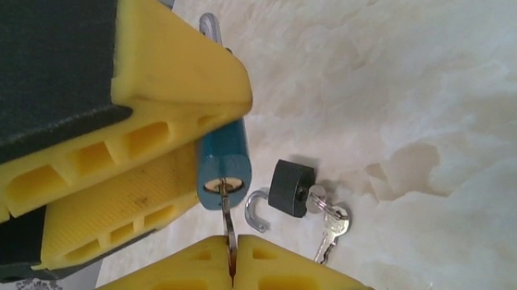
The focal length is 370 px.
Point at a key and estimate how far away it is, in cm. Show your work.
Location: (336, 223)
Edges: (329, 255), (340, 207)
Span in the image = sqrt((340 - 329)^2 + (255 - 207)^2) = 49 px
Actual span: about 2.7 cm
Depth = focal length * actual span / span in the image = 370 * 2.7 / 49 = 20.4 cm
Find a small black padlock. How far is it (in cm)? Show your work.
Location: (293, 178)
Edges: (283, 211), (298, 163)
Span in the image = sqrt((298 - 283)^2 + (211 - 163)^2) = 50 px
Actual span: about 3.1 cm
Depth = focal length * actual span / span in the image = 370 * 3.1 / 50 = 22.9 cm
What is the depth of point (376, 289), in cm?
16.8
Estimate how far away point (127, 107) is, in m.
0.07
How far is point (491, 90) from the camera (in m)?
0.15
